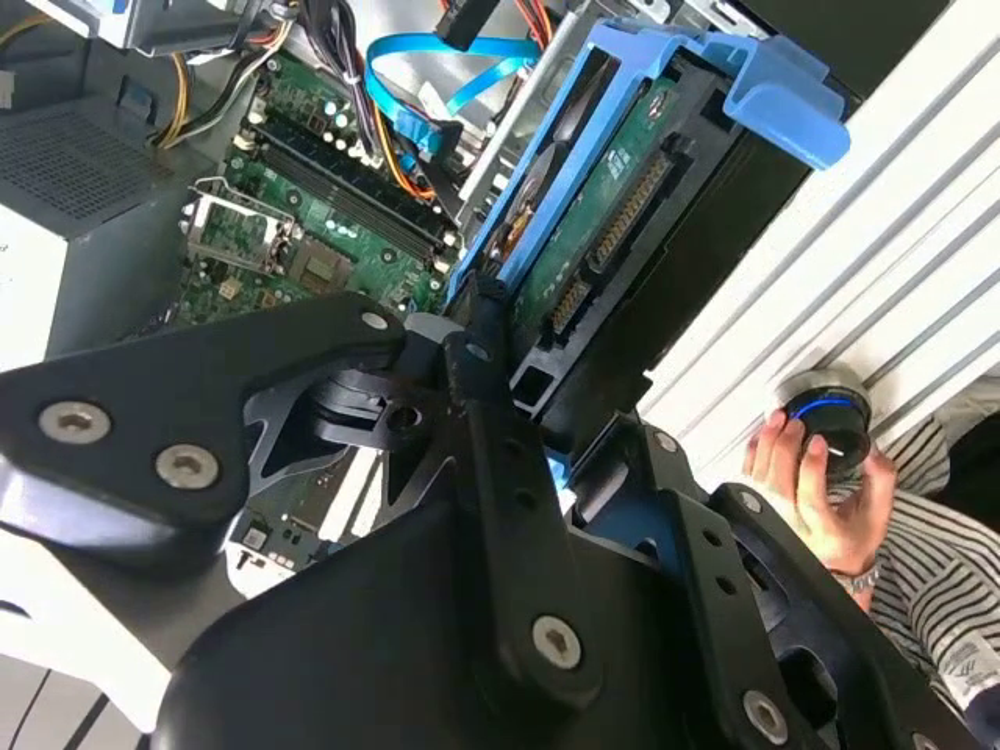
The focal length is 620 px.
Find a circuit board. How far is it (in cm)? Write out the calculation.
Position in the image: (627, 175)
Edges: (517, 347), (675, 97)
Apparent span = √((675 - 517)² + (347 - 97)²) = 296 px
Actual span ≈ 5.8 cm
Depth = focal length · actual span / apparent span = 620 · 5.8 / 296 = 12.1 cm
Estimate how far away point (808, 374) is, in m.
0.466
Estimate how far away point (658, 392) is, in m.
0.499
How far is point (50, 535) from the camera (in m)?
0.062
